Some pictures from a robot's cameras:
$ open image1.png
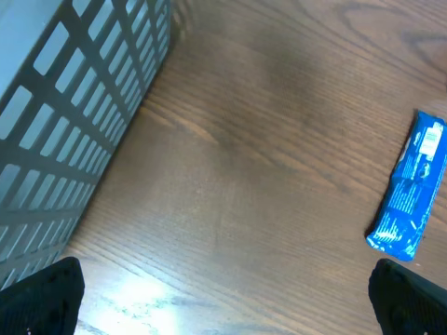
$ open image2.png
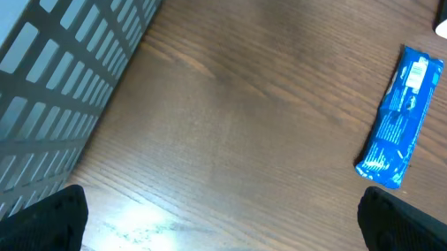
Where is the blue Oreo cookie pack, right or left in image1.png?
Right.
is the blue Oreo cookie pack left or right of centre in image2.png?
Right.
